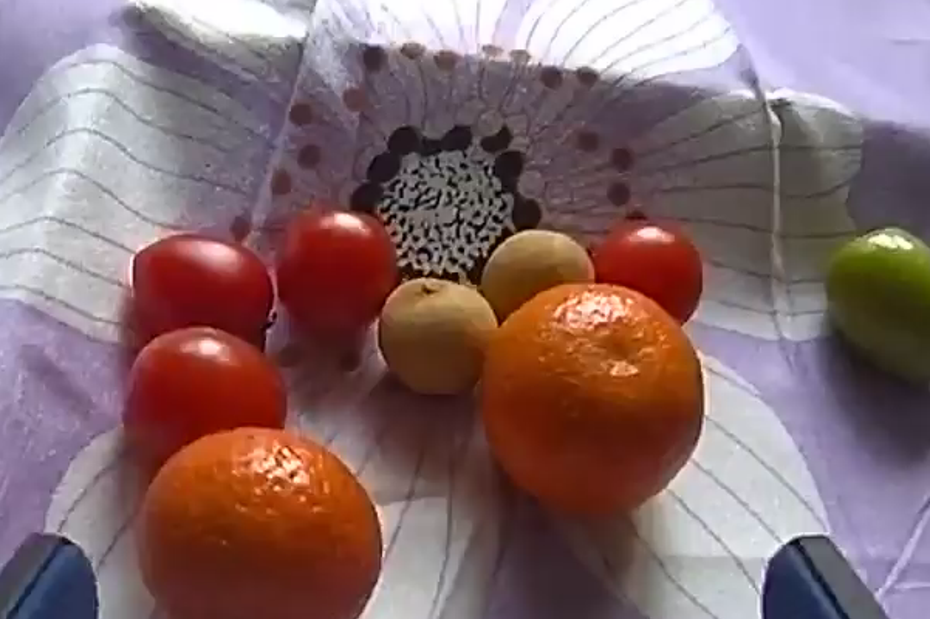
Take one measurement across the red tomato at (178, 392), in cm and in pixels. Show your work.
Physical size ≈ 3.0 cm
Edge pixels: (124, 408), (274, 365)
Apparent size = √((274 - 124)² + (408 - 365)²) = 156 px
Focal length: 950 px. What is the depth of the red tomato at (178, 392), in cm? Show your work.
Distance from the camera = focal length · physical size / apparent size = 950 · 3.0 / 156 = 18.3 cm
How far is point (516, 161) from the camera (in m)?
0.239
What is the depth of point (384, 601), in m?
0.175
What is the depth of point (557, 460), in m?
0.174
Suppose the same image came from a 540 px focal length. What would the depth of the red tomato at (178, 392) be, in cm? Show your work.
Distance from the camera = focal length · physical size / apparent size = 540 · 3.0 / 156 = 10.4 cm
